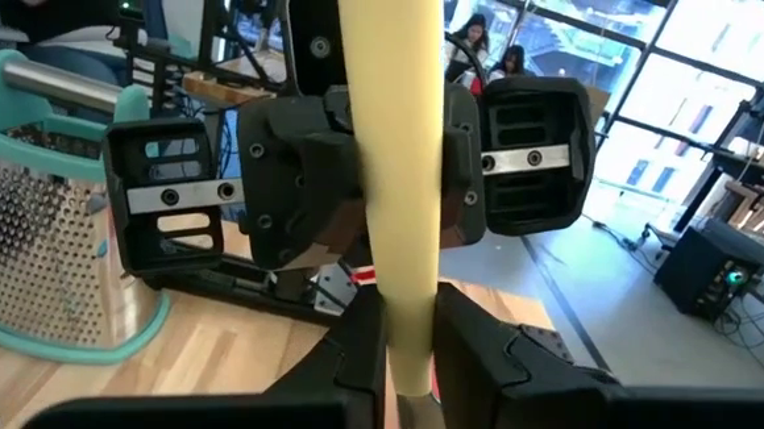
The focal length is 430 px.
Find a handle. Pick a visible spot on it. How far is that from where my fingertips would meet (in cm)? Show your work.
Where the fingertips would meet: at (414, 308), depth ≈ 10.9 cm
Handle: at (57, 84), depth ≈ 32.8 cm
Forward = object depth - fingertip depth = 32.8 - 10.9 = 21.9 cm
Right of the fingertips ≈ -25.4 cm
Down from the fingertips ≈ -13.5 cm
Total distance = √(forward² + right² + down²) = √(21.9² + (-25.4)² + (-13.5)²) = 36.2 cm
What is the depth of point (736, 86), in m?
4.00
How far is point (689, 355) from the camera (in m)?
2.44
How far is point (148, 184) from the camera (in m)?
0.16
